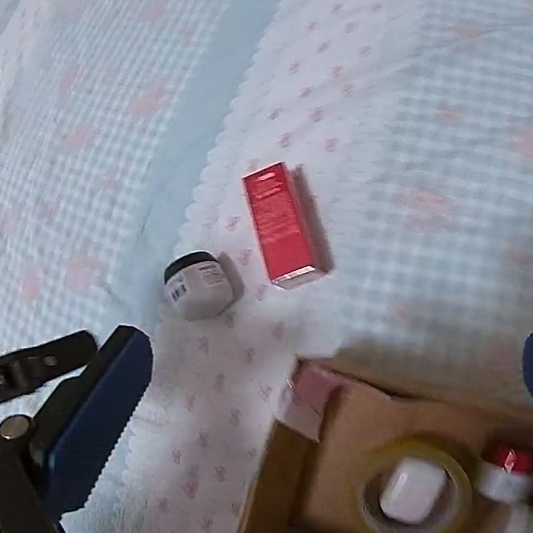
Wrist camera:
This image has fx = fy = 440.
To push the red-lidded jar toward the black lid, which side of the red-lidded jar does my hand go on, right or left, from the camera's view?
right
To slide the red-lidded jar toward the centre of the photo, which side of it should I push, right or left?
right
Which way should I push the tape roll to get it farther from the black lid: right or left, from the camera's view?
right
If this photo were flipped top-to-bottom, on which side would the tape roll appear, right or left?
right
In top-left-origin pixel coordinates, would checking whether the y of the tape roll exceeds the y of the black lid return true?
yes
